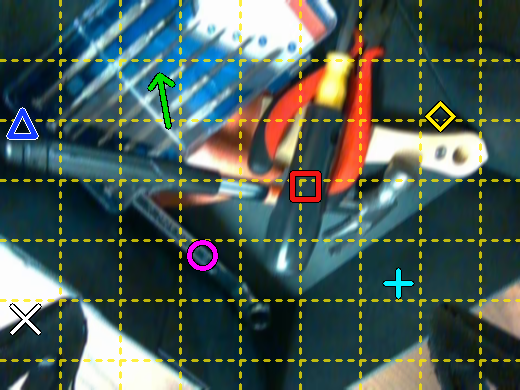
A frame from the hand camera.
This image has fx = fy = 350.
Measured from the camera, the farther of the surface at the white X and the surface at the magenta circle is the surface at the magenta circle.
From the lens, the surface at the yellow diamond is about 19 cm away.
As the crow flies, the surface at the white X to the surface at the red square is 10 cm.
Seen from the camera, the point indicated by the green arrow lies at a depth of 15 cm.
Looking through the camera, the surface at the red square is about 15 cm away.
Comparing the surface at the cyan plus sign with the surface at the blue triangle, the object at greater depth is the surface at the cyan plus sign.
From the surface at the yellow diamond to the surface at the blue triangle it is 20 cm.
